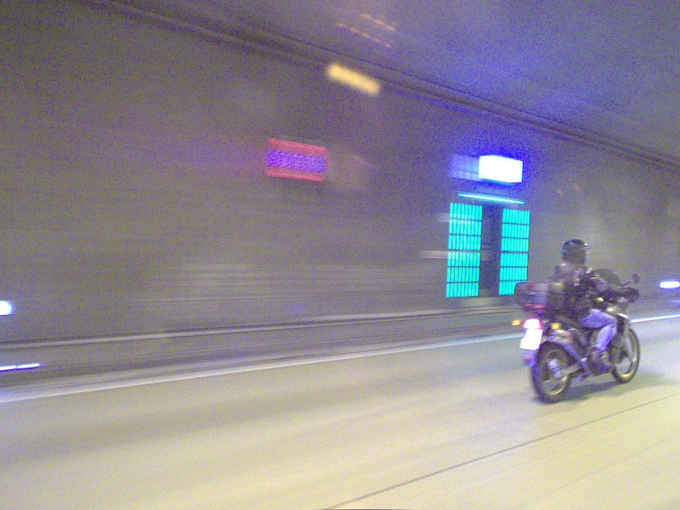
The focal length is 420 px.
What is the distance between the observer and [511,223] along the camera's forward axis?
10610 millimetres

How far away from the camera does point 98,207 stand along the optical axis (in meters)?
6.29

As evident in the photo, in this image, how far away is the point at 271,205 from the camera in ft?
24.5

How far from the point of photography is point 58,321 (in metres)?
6.13

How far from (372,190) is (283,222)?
2.02m

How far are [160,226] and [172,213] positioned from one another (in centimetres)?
28

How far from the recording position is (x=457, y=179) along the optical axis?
9603mm

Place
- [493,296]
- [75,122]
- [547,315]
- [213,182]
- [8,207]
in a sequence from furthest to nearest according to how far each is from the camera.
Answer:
[213,182] > [75,122] > [8,207] > [547,315] > [493,296]

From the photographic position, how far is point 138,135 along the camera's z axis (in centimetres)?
647

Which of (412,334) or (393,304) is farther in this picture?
(393,304)

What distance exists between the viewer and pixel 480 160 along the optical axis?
9.95 m

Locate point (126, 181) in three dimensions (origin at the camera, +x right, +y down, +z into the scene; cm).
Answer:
(-316, -104, 645)

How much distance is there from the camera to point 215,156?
6998mm

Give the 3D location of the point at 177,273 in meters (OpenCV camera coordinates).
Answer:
(-2.55, 0.29, 6.80)

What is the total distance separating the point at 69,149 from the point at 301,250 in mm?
3730

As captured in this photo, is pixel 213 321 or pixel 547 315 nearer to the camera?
pixel 547 315

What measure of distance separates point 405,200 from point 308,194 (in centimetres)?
226

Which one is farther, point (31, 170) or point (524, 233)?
point (524, 233)

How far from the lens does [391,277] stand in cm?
886

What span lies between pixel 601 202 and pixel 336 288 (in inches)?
380

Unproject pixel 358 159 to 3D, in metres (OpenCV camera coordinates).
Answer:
(0.38, -1.82, 8.29)

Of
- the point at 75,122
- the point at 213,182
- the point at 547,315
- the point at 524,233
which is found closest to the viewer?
the point at 547,315

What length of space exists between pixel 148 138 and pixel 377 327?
480 centimetres
